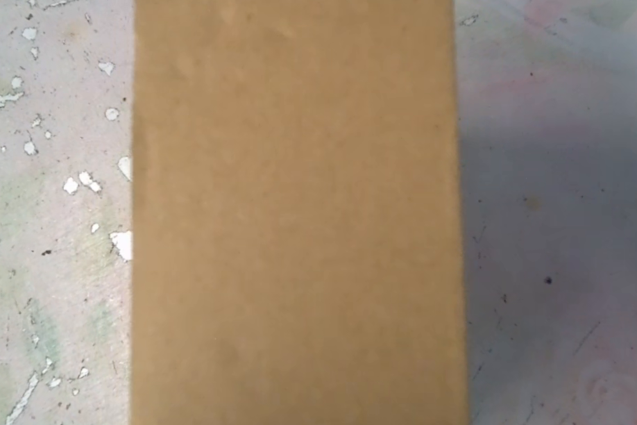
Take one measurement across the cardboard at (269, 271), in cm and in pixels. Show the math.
Actual span ~ 4.7 cm
Edge pixels: (132, 276), (462, 264)
Apparent span = sqrt((462 - 132)**2 + (276 - 264)**2) = 330 px
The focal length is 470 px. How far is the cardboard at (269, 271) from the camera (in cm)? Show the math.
Distance = focal length * actual span / apparent span = 470 * 4.7 / 330 = 6.7 cm
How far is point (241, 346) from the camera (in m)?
0.067
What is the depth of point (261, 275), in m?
0.067
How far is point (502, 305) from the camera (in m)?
0.214
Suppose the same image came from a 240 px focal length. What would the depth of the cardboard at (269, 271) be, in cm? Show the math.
Distance = focal length * actual span / apparent span = 240 * 4.7 / 330 = 3.4 cm
